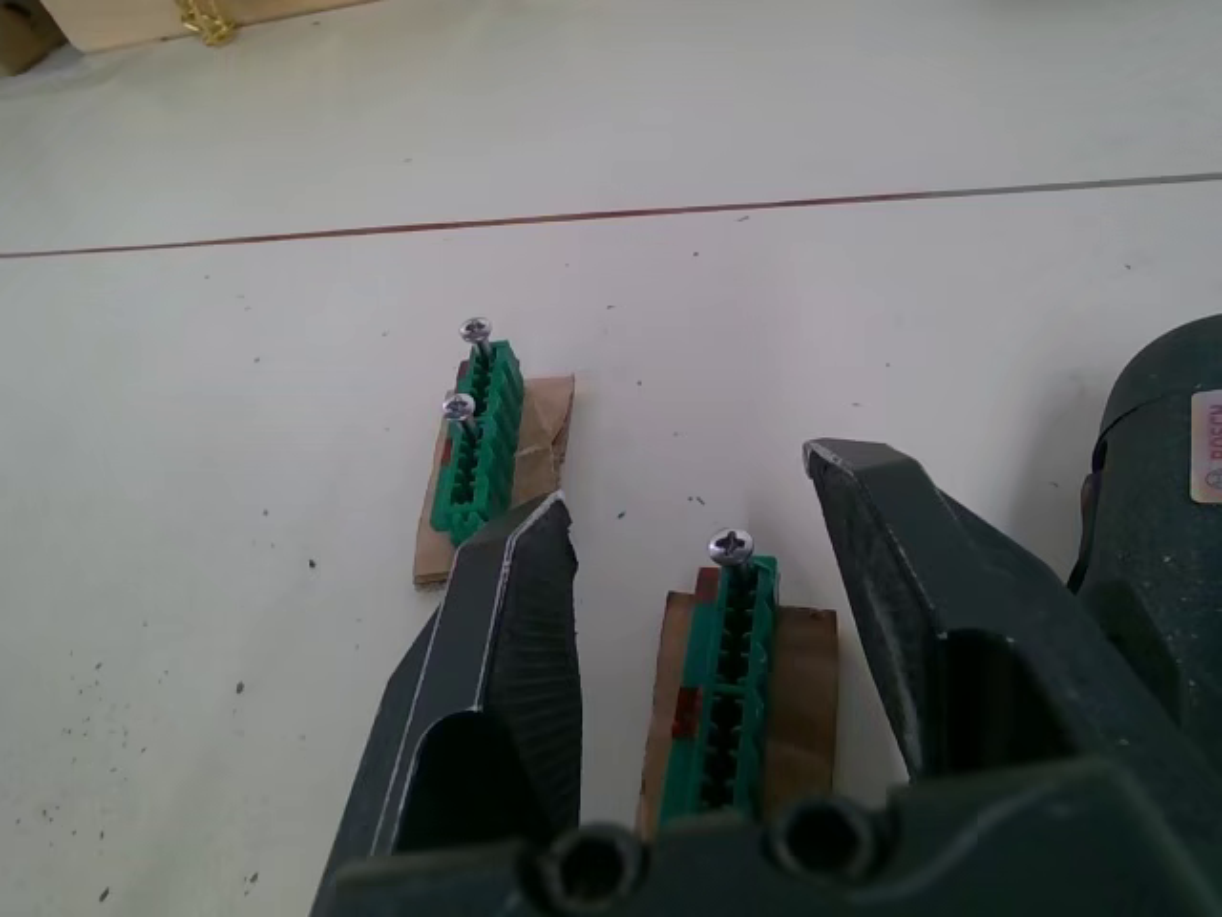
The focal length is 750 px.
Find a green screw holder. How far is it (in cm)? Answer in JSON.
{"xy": [478, 463], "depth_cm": 14.0}
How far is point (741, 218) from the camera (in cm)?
18.4
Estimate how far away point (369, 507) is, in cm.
16.2
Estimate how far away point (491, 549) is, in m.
0.085
